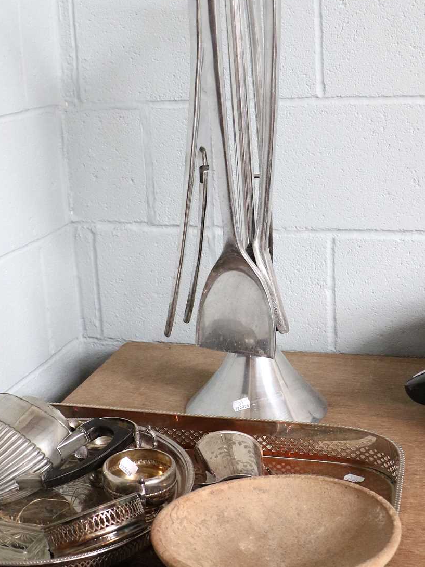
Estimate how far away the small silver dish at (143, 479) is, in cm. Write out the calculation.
Opposite edges: (101, 476), (177, 476)
Physical size ≈ 6.5 cm
Size in the image = 177 - 101 = 76 px
Focal length ≈ 770 px
Depth = focal length * physical size / size in the image = 770 * 6.5 / 76 = 65.9 cm
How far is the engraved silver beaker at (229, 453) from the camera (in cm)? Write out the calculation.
Opposite edges: (196, 454), (263, 454)
Physical size ≈ 6.0 cm
Size in the image = 263 - 196 = 67 px
Depth = focal length * physical size / size in the image = 770 * 6.0 / 67 = 69.0 cm
